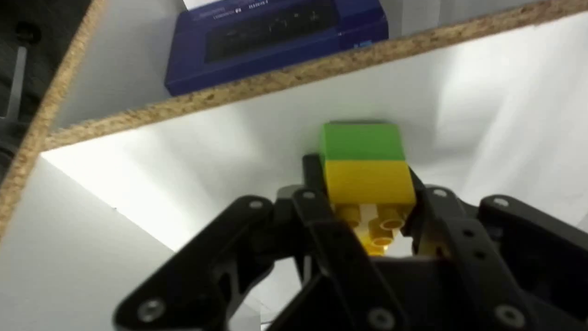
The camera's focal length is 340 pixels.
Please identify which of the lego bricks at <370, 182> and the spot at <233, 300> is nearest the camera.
The spot at <233, 300>, I think.

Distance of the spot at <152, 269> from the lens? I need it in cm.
Looks like 20.9 centimetres.

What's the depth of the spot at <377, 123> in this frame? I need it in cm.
Its depth is about 15.5 centimetres.

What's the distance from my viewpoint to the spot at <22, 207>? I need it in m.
Close to 0.137 metres.

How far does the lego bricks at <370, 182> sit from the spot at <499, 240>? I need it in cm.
I get 4.8 centimetres.

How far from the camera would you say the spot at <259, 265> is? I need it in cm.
Approximately 11.9 centimetres.

